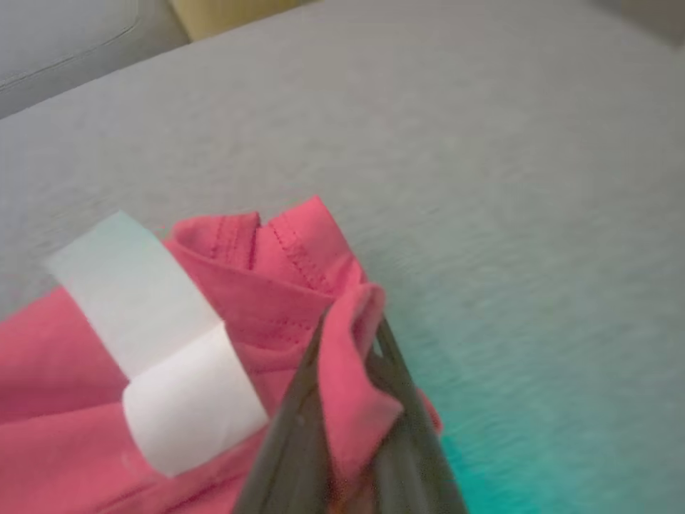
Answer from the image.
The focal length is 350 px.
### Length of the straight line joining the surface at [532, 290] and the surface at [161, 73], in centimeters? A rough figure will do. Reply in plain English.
Around 25 cm, point to point.

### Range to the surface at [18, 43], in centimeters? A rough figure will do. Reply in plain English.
Estimated at 37 cm.

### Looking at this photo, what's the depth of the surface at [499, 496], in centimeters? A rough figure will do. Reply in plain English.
9 cm from the camera.

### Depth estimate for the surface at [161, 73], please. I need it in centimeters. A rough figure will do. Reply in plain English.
It's 23 cm away.

